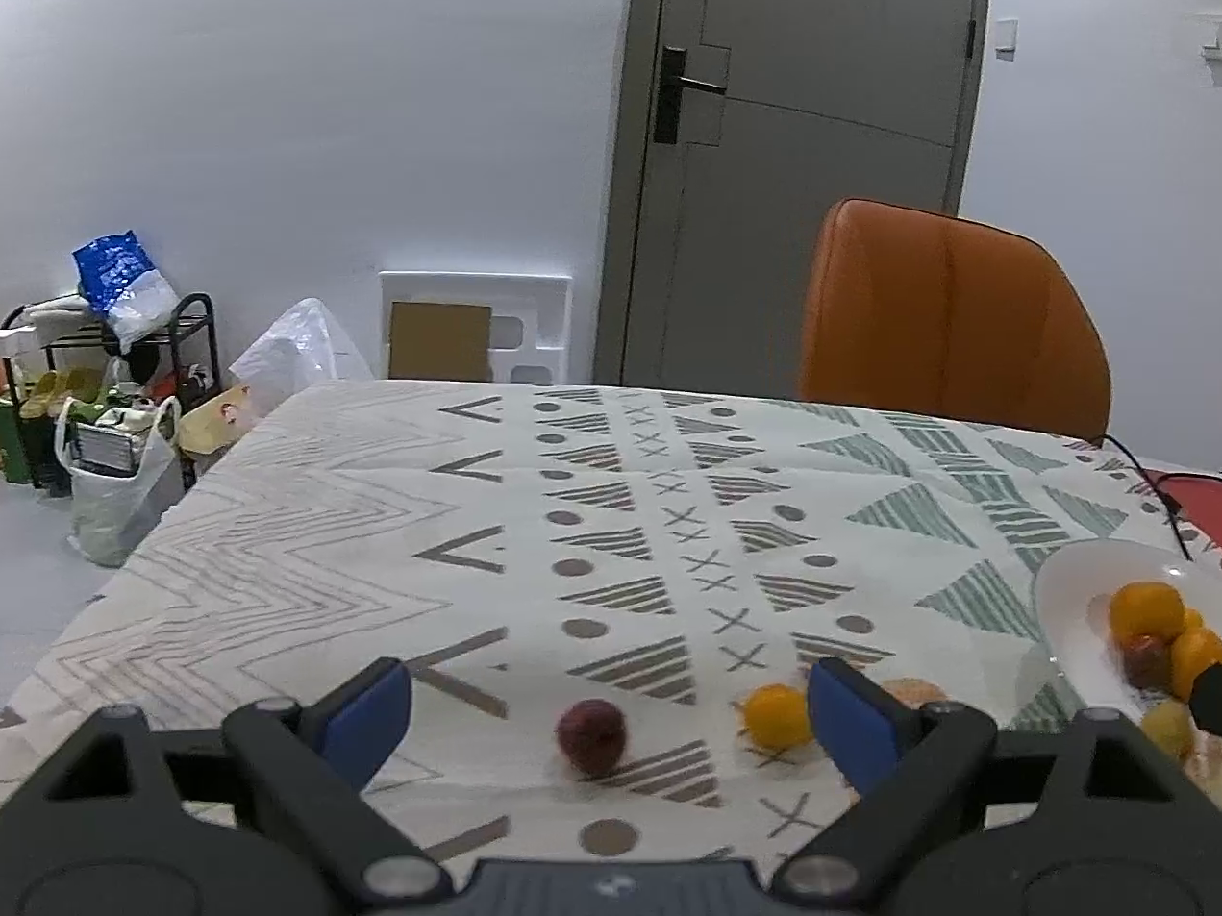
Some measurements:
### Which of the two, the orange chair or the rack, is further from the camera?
rack

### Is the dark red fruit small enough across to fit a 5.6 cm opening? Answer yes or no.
yes

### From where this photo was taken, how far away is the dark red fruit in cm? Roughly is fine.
23

